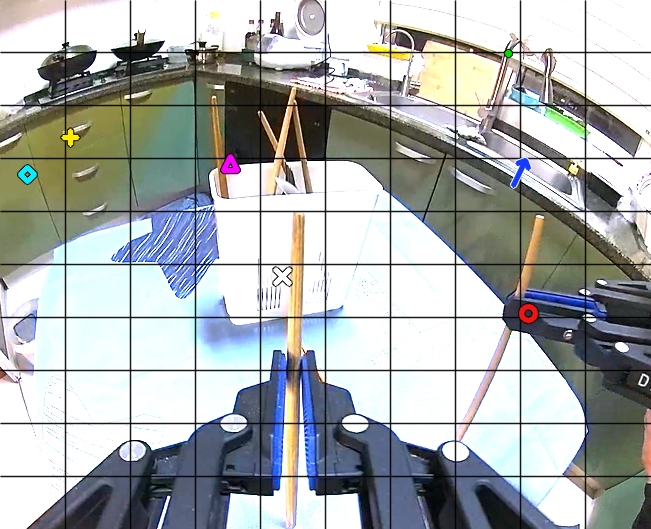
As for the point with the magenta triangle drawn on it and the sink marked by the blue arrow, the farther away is the point with the magenta triangle drawn on it.
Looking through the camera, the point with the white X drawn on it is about 30 cm away.
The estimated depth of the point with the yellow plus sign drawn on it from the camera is 100 cm.
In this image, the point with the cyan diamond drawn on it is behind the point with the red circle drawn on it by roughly 76 cm.
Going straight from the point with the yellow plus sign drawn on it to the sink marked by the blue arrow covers 175 cm.
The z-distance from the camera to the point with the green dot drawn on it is 81 cm.
